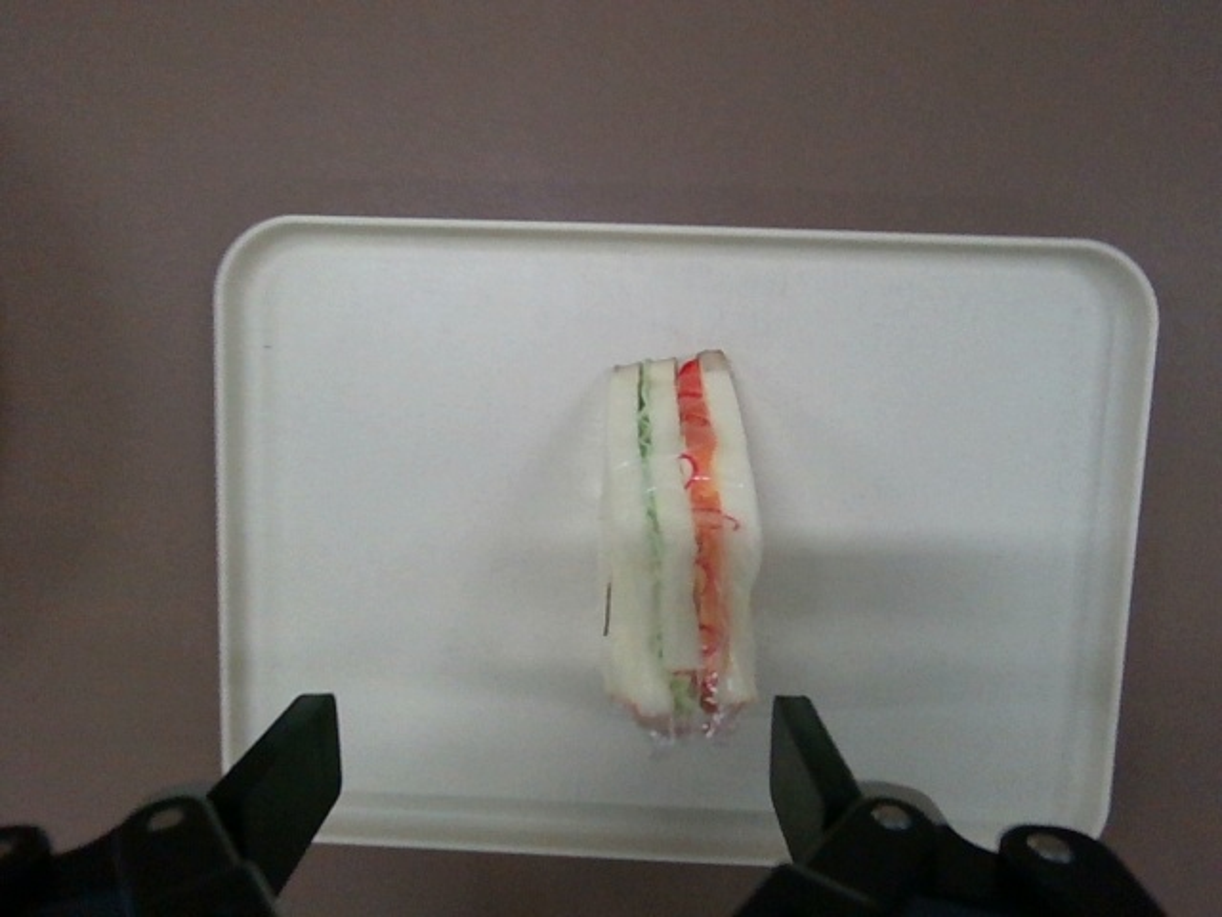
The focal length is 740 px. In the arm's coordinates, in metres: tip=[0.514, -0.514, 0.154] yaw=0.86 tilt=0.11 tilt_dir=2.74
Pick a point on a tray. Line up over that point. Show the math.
Tray: at (944, 390)
Spot straight below the gripper: (597, 570)
Offset right in the picture: about 0.142 m
Offset up in the picture: about 0.072 m
Picture right, in the arm's axes = (cos(yaw), sin(yaw)) = (cos(0.86), sin(0.86)) = (0.652, 0.758)
Picture up, in the arm's axes = (-sin(yaw), cos(yaw)) = (-0.758, 0.652)
Move = offset right * picture right + offset up * picture up = 0.142 * (0.652, 0.758) + 0.072 * (-0.758, 0.652) = (0.038, 0.155) m
New position = tip + move = (0.514, -0.514) + (0.038, 0.155) = (0.552, -0.359) m
Distance to move = sqrt(0.038^2 + 0.155^2) = 0.160 m
Lined up already (within 0.02 m)? 0.160 >= 0.02, so no
